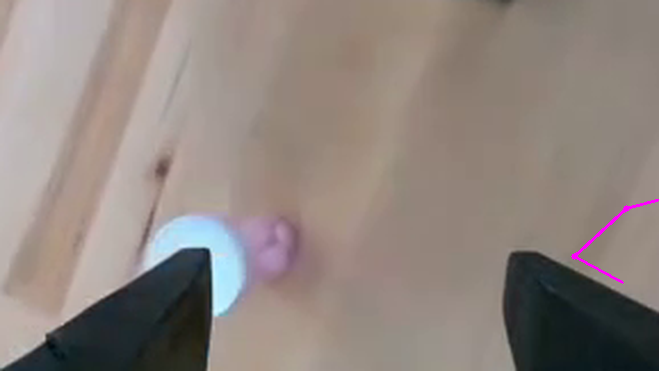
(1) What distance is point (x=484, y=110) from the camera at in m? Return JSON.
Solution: {"value_m": 0.228}
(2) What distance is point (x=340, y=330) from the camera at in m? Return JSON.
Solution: {"value_m": 0.240}
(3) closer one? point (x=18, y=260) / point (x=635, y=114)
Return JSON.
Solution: {"value": "point (x=635, y=114)"}
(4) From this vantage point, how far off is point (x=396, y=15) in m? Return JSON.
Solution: {"value_m": 0.232}
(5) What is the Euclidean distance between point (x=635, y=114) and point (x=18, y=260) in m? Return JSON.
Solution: {"value_m": 0.212}
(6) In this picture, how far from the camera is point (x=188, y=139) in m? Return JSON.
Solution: {"value_m": 0.248}
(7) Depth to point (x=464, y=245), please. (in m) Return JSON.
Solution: {"value_m": 0.231}
